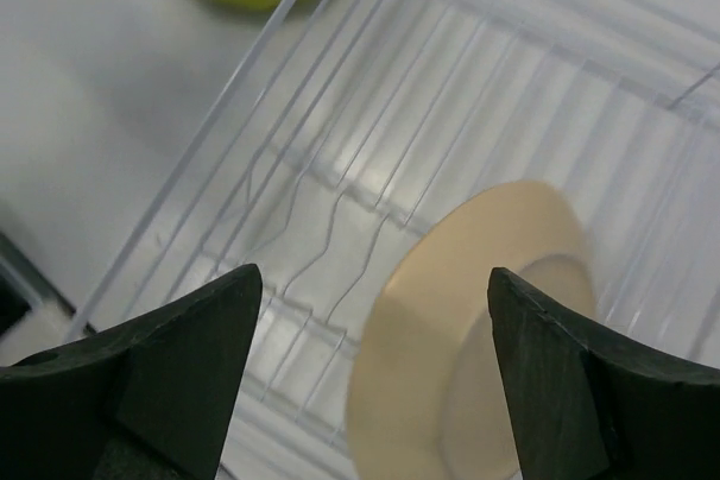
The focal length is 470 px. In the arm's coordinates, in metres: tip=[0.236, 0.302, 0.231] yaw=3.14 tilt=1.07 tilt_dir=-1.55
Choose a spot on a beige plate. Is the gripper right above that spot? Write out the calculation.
Beige plate: pixel (429, 431)
Spot straight below the gripper: (384, 286)
Gap right in the picture ~ 0.019 m
Gap up in the picture ~ -0.064 m
Picture right, in the arm's axes = (cos(yaw), sin(yaw)) = (cos(3.14), sin(3.14)) = (-1.000, 0.002)
Picture up, in the arm's axes = (-sin(yaw), cos(yaw)) = (-0.002, -1.000)
Move = gap right * picture right + gap up * picture up = 0.019 * (-1.000, 0.002) + (-0.064) * (-0.002, -1.000) = (-0.019, 0.064) m
Goal = tip + move = (0.236, 0.302) + (-0.019, 0.064) = (0.217, 0.366) m
Length of the move = sqrt((-0.019)**2 + 0.064**2) = 0.067 m
Lined up (within 0.02 m)? 0.067 >= 0.02, so no
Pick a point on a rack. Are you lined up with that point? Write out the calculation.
Rack: pixel (449, 77)
Spot straight below the gripper: (384, 286)
Gap right in the picture ~ 0.045 m
Gap up in the picture ~ 0.181 m
Picture right, in the arm's axes = (cos(yaw), sin(yaw)) = (cos(3.14), sin(3.14)) = (-1.000, 0.002)
Picture up, in the arm's axes = (-sin(yaw), cos(yaw)) = (-0.002, -1.000)
Move = gap right * picture right + gap up * picture up = 0.045 * (-1.000, 0.002) + 0.181 * (-0.002, -1.000) = (-0.045, -0.181) m
Goal = tip + move = (0.236, 0.302) + (-0.045, -0.181) = (0.191, 0.121) m
Length of the move = sqrt((-0.045)**2 + (-0.181)**2) = 0.187 m
Lined up (within 0.02 m)? 0.187 >= 0.02, so no
